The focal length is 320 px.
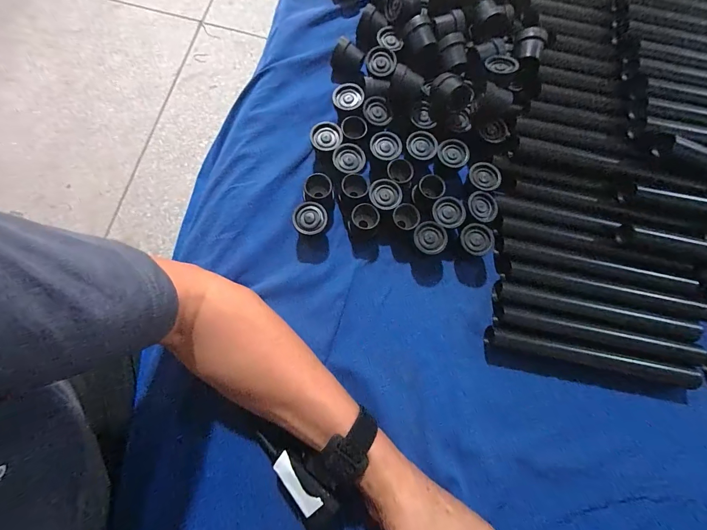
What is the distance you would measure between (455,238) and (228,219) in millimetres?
256

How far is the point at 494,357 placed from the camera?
34.4 centimetres

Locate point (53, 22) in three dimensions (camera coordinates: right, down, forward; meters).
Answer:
(-1.164, -0.942, 1.254)

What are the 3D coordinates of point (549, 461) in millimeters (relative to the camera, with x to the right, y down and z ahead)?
(199, 199, 328)

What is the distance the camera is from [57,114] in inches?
45.50

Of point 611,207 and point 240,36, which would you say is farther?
point 240,36

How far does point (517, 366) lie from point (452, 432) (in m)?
0.098

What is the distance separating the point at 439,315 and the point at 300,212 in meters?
0.187

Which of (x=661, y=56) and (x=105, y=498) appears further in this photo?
(x=661, y=56)

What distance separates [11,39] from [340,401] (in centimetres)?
187.3

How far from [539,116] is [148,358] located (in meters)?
0.508

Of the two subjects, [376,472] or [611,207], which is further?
[611,207]

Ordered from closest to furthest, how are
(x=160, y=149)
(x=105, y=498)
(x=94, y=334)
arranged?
(x=94, y=334) < (x=105, y=498) < (x=160, y=149)

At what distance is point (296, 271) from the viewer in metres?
0.352

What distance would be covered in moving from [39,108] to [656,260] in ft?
5.756

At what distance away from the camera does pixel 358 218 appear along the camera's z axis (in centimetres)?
36.8

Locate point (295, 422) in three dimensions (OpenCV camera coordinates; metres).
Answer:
(-0.049, 0.134, 0.274)

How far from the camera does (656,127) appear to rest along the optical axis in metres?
0.354

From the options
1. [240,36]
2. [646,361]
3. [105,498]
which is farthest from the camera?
[240,36]

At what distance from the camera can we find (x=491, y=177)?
36.2 centimetres

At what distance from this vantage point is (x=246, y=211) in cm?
36.4

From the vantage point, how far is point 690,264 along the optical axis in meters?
0.361

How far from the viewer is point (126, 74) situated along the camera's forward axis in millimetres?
1226
